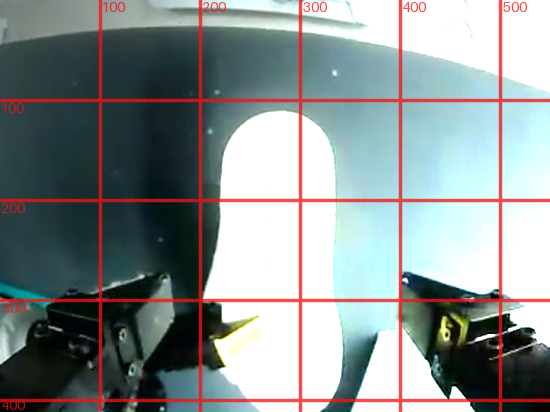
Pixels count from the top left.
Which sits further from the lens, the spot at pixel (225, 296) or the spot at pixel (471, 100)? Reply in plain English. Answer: Measured from the camera, the farther of the spot at pixel (471, 100) and the spot at pixel (225, 296) is the spot at pixel (471, 100).
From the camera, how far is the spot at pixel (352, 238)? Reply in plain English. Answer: In camera coordinates, the spot at pixel (352, 238) has a depth of 36.8 cm.
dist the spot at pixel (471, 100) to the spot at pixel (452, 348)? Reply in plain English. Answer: The spot at pixel (471, 100) and the spot at pixel (452, 348) are 35.2 cm apart.
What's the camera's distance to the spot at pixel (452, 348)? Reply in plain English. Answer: The distance from the camera to the spot at pixel (452, 348) is 6.8 cm.
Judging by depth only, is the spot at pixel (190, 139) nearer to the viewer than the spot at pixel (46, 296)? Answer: Yes
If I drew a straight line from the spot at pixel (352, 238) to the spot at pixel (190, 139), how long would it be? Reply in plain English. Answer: The straight-line distance between the spot at pixel (352, 238) and the spot at pixel (190, 139) is 21.7 cm.
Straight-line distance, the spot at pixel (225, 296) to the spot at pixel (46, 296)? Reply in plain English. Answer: The straight-line distance between the spot at pixel (225, 296) and the spot at pixel (46, 296) is 40.2 cm.
